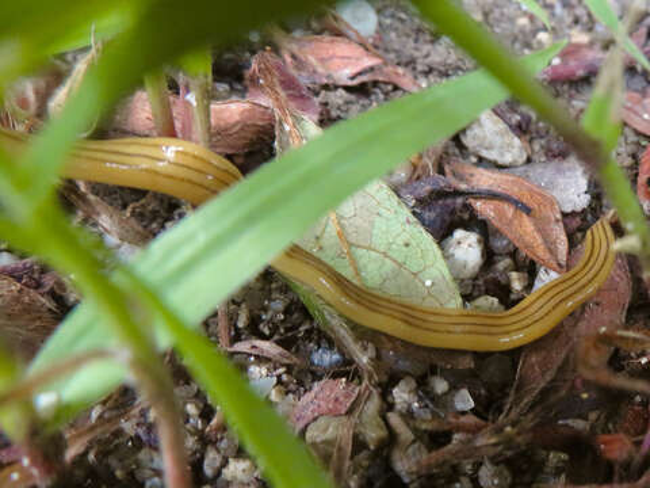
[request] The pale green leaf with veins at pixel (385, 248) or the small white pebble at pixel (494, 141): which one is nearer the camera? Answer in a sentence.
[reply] Between the pale green leaf with veins at pixel (385, 248) and the small white pebble at pixel (494, 141), the one closer to the camera is the pale green leaf with veins.
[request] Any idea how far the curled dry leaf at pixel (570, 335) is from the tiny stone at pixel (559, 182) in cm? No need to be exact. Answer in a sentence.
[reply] The actual distance between the curled dry leaf at pixel (570, 335) and the tiny stone at pixel (559, 182) is close to 3 centimeters.
